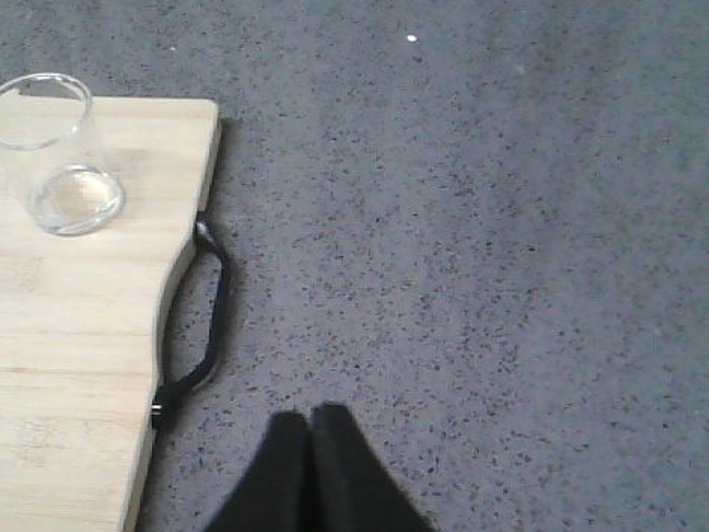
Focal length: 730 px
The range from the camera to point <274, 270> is 355 millimetres.
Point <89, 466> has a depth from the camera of 274 millimetres.
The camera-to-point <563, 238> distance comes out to 371 millimetres.
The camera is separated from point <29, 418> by 286 millimetres.
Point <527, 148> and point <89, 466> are 276 millimetres apart.
